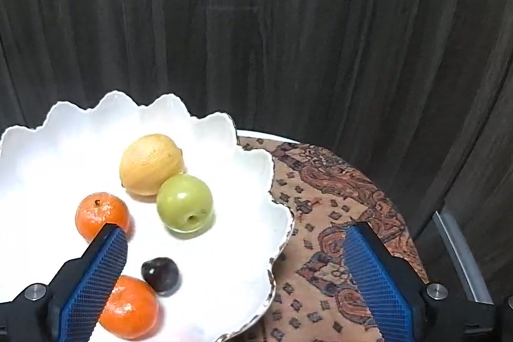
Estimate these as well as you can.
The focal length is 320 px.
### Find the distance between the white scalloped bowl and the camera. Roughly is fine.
approx. 26 cm

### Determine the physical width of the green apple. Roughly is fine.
approx. 5 cm

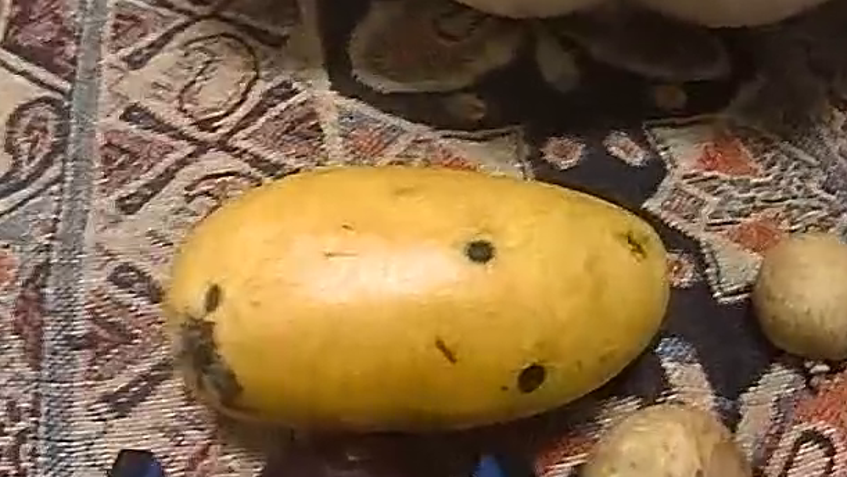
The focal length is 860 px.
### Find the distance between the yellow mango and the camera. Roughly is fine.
approx. 10 cm

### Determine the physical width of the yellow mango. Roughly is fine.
approx. 3 cm

